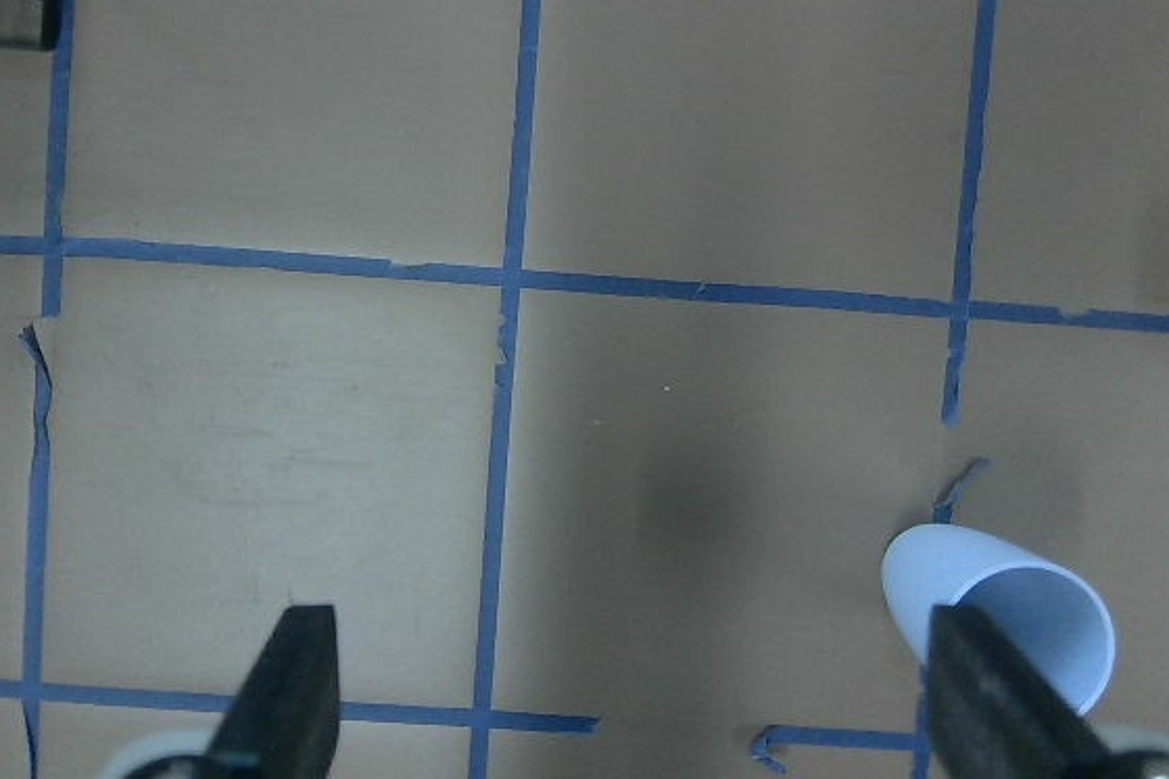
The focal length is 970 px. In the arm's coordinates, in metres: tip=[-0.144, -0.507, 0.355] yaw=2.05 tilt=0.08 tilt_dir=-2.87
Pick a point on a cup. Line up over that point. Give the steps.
Cup: at (1048, 610)
Spot straight below the gripper: (563, 372)
Offset right in the picture ≈ 0.239 m
Offset up in the picture ≈ -0.115 m
Picture right, in the arm's axes = (cos(yaw), sin(yaw)) = (cos(2.05), sin(2.05)) = (-0.461, 0.887)
Picture up, in the arm's axes = (-sin(yaw), cos(yaw)) = (-0.887, -0.461)
Move = offset right × picture right + offset up × picture up = 0.239 × (-0.461, 0.887) + (-0.115) × (-0.887, -0.461) = (-0.008, 0.265) m
Goal = tip + move = (-0.144, -0.507) + (-0.008, 0.265) = (-0.152, -0.242) m
Distance to move = √((-0.008)² + 0.265²) = 0.265 m
Lined up before the move (within 0.02 m)? 0.265 ≥ 0.02, so no
